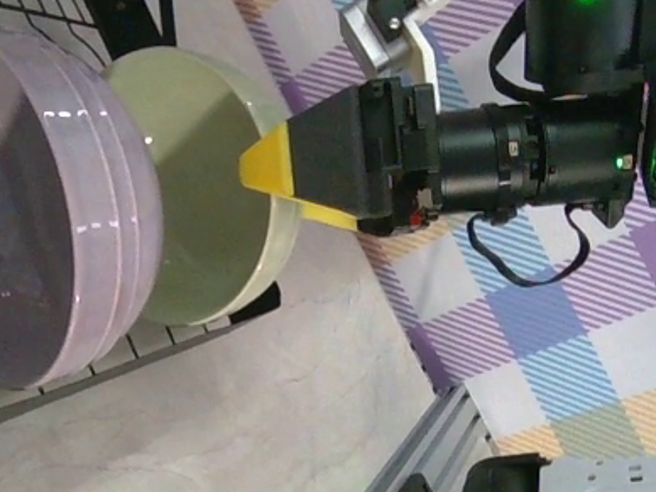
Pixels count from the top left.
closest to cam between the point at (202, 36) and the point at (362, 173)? point at (362, 173)
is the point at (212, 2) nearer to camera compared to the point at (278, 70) Yes
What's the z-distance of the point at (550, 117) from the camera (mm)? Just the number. 344
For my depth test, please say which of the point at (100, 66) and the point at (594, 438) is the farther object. point at (594, 438)
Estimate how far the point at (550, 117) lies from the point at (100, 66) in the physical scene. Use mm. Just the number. 337
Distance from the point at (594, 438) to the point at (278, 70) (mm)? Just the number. 600
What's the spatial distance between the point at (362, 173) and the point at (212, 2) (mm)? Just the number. 508
